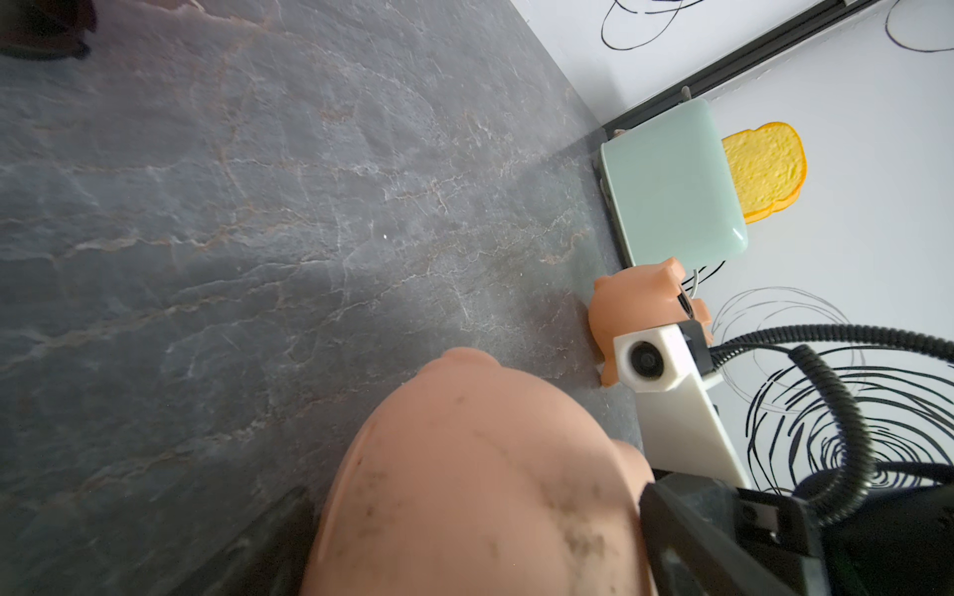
**Question:** I need to line up with the peach-tan piggy bank near column 485, row 495. How far sideways? Give it in cm. Number only. Positive means right.
**Answer:** +0.2

